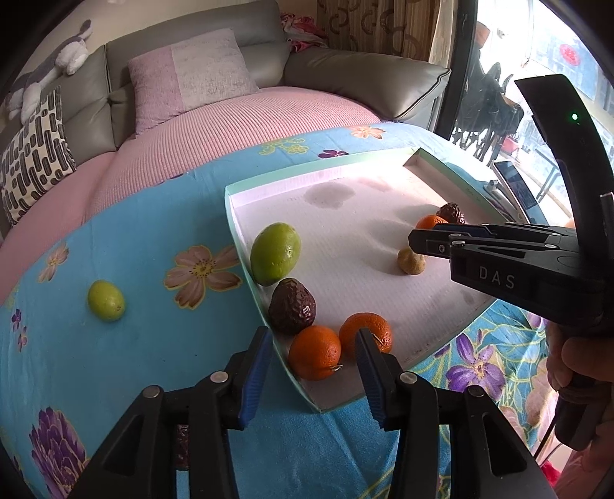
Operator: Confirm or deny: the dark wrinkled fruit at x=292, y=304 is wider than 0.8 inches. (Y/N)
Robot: Y
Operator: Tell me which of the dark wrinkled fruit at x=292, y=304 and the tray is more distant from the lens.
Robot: The tray
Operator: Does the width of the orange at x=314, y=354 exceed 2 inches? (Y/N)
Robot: N
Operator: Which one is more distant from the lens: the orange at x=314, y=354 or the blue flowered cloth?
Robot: The blue flowered cloth
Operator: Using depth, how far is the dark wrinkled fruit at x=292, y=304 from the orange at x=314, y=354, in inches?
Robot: 1.5 inches
